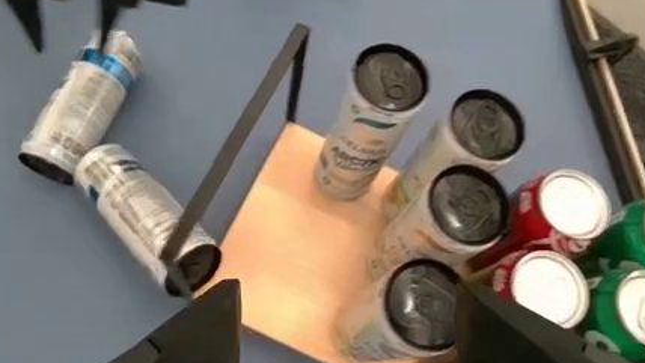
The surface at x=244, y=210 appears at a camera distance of 44 cm.
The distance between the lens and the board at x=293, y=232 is 44 cm.
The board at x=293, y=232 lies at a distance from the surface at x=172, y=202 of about 11 cm.
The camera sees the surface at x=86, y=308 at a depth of 42 cm.
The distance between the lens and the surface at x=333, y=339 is 41 cm.
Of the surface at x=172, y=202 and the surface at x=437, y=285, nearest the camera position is the surface at x=437, y=285.
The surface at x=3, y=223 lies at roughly 45 cm from the camera.
